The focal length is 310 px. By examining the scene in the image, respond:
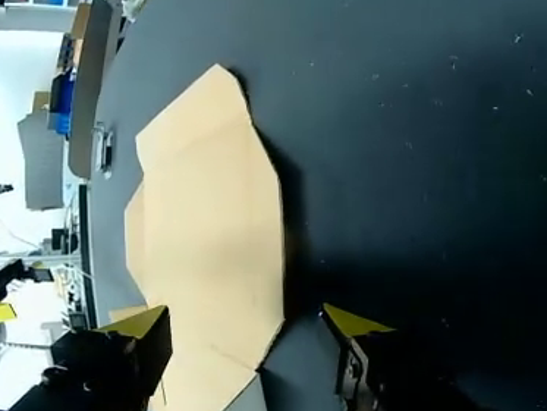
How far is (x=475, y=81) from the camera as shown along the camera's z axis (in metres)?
0.07

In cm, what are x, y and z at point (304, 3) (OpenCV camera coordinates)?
(1.7, -9.9, 12.9)

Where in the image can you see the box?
(216, 217)

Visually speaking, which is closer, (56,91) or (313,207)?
(313,207)

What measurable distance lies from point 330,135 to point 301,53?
4.5 cm

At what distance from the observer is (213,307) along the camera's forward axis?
193mm

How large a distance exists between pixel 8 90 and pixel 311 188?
3.77 metres

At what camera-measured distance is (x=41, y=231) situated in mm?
2476

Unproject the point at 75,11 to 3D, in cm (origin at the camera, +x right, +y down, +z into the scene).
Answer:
(-216.8, -220.0, 242.6)

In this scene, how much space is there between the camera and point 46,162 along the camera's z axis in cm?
241.8

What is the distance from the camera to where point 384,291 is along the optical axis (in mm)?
102

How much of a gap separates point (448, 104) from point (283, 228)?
89 mm

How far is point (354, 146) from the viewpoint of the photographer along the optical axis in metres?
0.11

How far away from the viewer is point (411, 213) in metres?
0.10

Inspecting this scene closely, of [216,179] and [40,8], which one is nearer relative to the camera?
[216,179]

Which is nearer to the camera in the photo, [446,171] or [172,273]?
[446,171]

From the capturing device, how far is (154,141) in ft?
0.87

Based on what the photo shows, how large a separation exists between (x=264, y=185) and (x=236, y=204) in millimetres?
27
